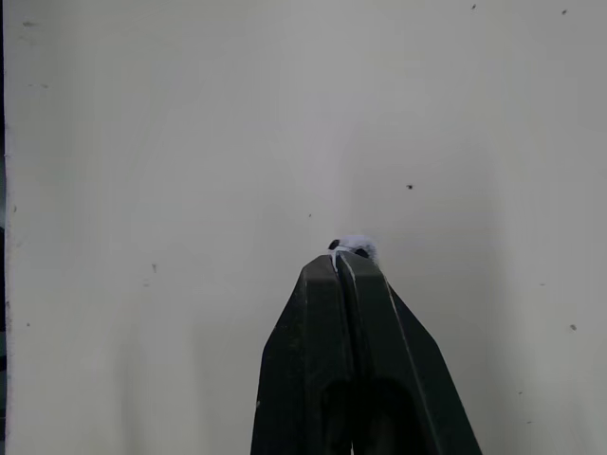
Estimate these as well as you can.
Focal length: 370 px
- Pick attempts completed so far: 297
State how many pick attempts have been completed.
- 297 pick attempts
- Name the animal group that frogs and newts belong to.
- Amphibians
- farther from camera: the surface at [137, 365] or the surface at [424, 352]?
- Probably the surface at [137, 365].
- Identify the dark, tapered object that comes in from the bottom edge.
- It is the gripper, with its fingers close together.
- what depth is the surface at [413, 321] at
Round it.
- I'd say 7cm.
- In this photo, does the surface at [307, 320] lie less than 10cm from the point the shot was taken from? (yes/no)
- Yes
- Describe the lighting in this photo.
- Dim and fairly even
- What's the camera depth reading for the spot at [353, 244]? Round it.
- It's roughly 12cm from the lens.
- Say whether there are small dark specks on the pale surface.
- Yes, there are
